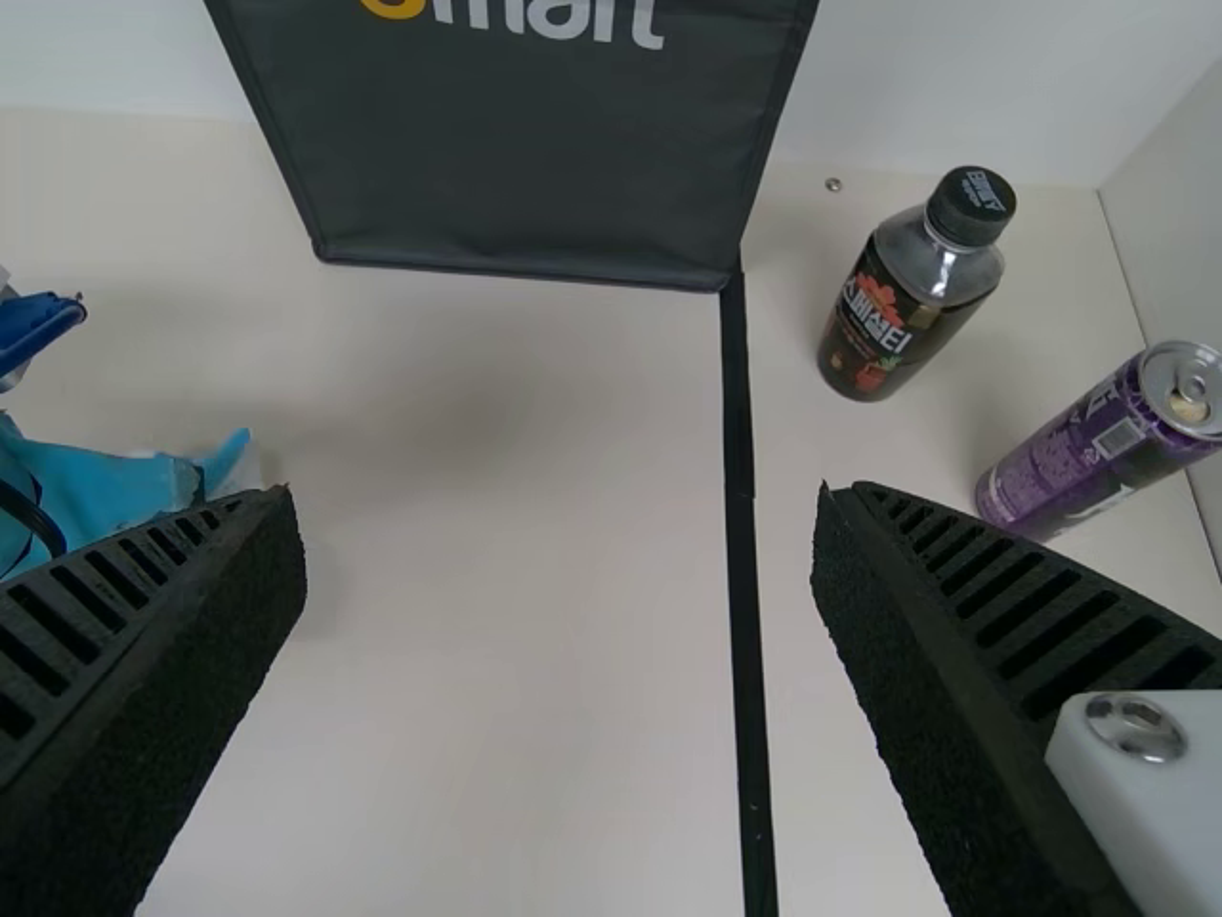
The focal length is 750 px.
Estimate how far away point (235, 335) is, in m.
0.498
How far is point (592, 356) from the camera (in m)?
0.512
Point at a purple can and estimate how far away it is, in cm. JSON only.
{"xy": [1148, 421], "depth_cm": 35.0}
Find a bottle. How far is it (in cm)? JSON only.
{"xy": [927, 268], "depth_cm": 40.3}
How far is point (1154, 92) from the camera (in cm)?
54.1
